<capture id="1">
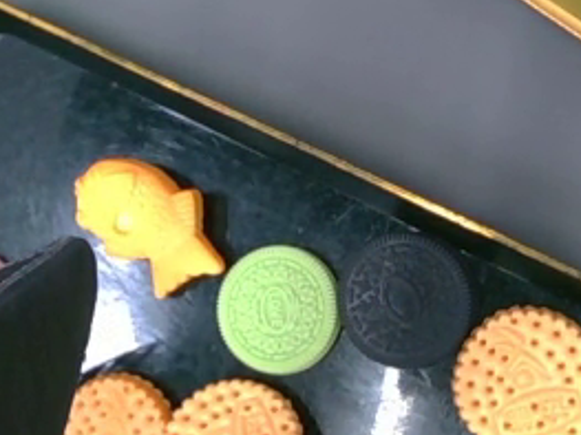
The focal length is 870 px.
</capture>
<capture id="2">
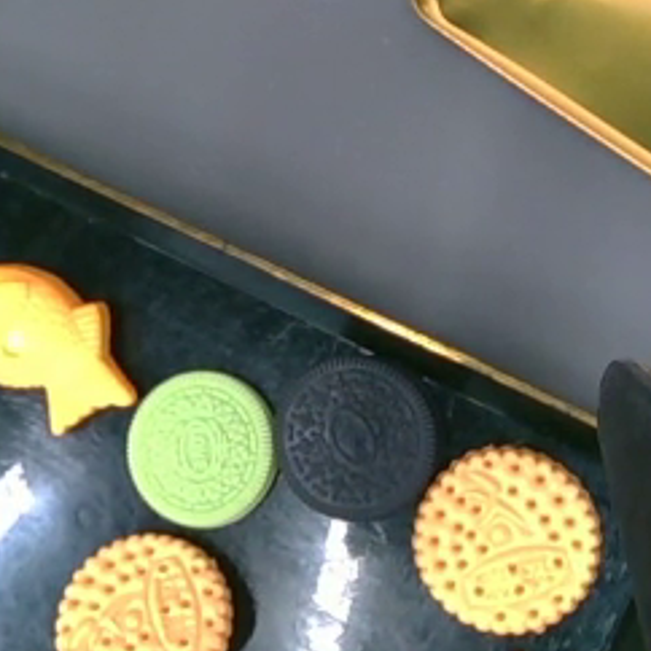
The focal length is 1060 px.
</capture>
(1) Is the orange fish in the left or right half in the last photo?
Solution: Left.
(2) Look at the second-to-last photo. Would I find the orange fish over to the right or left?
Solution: Left.
